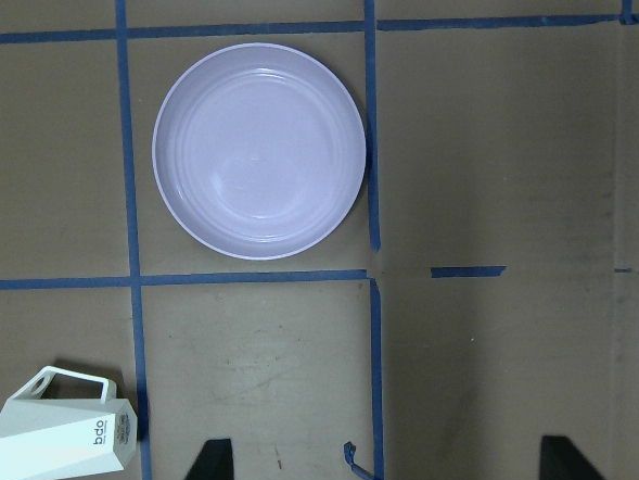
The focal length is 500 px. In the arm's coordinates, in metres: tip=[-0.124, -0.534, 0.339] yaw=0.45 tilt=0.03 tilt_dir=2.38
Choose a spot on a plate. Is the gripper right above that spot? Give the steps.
Plate: pixel (258, 149)
Spot straight below the gripper: (366, 293)
Offset right in the image ≈ -0.104 m
Offset up in the image ≈ 0.143 m
Image right, in the arm's axes = (cos(yaw), sin(yaw)) = (cos(0.45), sin(0.45)) = (0.900, 0.435)
Image up, in the arm's axes = (-sin(yaw), cos(yaw)) = (-0.435, 0.900)
Move = offset right * image right + offset up * image up = -0.104 * (0.900, 0.435) + 0.143 * (-0.435, 0.900) = (-0.156, 0.083) m
New position = tip + move = (-0.124, -0.534) + (-0.156, 0.083) = (-0.280, -0.451) m
Distance to move = sqrt((-0.156)^2 + 0.083^2) = 0.177 m
Lined up (within 0.02 m)? 0.177 >= 0.02, so no
